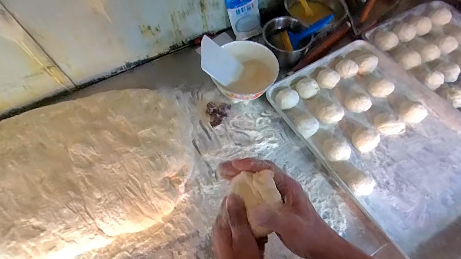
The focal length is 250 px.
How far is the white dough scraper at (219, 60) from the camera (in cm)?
73.9
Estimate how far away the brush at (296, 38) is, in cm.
79.8
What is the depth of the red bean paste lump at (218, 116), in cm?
74.5
